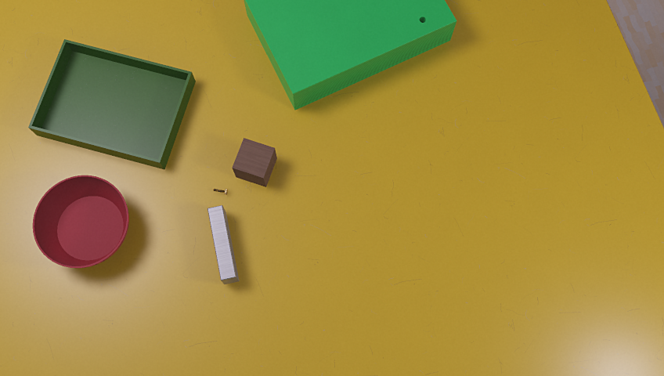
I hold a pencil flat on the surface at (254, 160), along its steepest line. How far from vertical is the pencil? about 90°
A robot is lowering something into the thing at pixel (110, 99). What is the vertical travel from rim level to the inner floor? about 24 mm
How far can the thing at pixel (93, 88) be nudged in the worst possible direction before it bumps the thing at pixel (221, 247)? about 80 mm
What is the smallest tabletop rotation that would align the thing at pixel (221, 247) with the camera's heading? about 13°
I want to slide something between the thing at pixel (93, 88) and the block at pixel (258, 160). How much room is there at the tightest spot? about 84 mm
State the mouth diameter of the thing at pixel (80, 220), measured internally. about 102 mm
